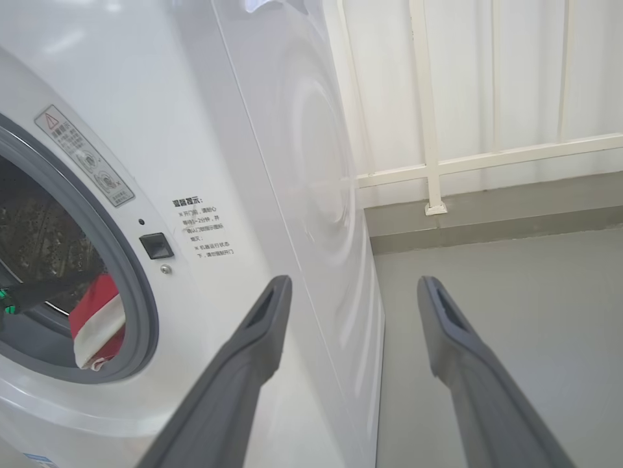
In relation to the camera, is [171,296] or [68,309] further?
[68,309]

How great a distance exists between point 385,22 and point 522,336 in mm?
859

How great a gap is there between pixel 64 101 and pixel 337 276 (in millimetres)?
306

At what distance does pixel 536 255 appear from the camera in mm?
838

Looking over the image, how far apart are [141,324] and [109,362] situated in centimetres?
10.2

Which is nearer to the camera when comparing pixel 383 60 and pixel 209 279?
pixel 209 279

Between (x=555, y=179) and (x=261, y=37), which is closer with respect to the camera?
(x=261, y=37)

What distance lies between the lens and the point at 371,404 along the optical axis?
0.53 meters

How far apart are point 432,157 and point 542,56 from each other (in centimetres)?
39.5

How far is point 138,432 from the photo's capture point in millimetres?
408

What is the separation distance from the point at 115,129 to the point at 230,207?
0.09 metres

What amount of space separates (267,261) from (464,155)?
93.9cm

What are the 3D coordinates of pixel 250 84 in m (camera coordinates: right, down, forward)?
(-0.045, -0.112, 0.242)

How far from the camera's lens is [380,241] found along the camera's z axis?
104.0 centimetres

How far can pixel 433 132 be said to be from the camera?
923mm

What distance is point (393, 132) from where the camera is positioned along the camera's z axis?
38.48 inches

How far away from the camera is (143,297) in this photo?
308mm

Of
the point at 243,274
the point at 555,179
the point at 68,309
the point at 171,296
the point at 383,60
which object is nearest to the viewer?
the point at 243,274

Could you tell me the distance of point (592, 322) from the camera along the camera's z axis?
60.6 centimetres

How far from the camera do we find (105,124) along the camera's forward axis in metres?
0.21

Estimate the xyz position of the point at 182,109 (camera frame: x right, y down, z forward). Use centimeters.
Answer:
(-7.5, -7.4, 19.5)

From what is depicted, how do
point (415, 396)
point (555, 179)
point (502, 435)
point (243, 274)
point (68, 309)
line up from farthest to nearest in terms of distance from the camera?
point (555, 179)
point (415, 396)
point (68, 309)
point (243, 274)
point (502, 435)

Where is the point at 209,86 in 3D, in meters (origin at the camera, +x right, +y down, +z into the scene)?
(-0.061, -0.089, 0.199)
